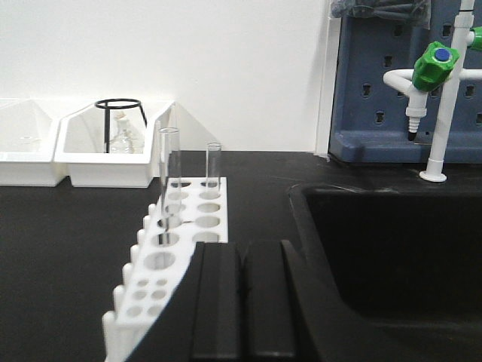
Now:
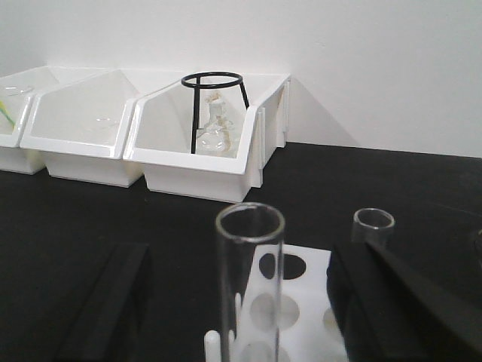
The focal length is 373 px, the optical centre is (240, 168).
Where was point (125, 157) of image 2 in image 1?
[55, 159]
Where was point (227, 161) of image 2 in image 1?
[136, 155]
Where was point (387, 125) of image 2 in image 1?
[243, 134]
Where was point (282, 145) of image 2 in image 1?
[172, 151]
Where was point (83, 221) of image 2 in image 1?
[27, 207]
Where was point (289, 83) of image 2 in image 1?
[174, 106]
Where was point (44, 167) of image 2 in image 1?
out of view
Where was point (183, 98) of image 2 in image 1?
[92, 120]
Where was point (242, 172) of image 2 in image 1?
[148, 162]
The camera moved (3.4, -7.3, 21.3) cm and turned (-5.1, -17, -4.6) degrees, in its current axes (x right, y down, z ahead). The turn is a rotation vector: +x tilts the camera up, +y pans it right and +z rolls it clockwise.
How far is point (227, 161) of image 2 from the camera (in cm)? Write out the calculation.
Same point in image 1: (136, 155)
Lens distortion: small
With the camera's turn undone = (136, 155) rotated by (5.1, 17, 4.6) degrees = (252, 119)
Shift in y = 119 - 161 = -42 px
Pixels from centre = 119 - 168 = -49 px
Depth = (focal length · move down - pixels from centre · move ahead) / shift = (373 · (-7.3) - (-49) · 21.3) / (-42) = (-2722.9 - (-1043.7)) / (-42) = -1679.2 / (-42) = 40.0 cm
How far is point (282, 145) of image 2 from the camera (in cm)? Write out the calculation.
Same point in image 1: (172, 151)
Lens distortion: small
With the camera's turn undone = (172, 151) rotated by (5.1, 17, 4.6) degrees = (286, 117)
Shift in y = 117 - 145 = -28 px
Pixels from centre = 117 - 168 = -51 px
Depth = (focal length · move down - pixels from centre · move ahead) / shift = (373 · (-7.3) - (-51) · 21.3) / (-28) = (-2722.9 - (-1086.3)) / (-28) = -1636.6 / (-28) = 58.4 cm
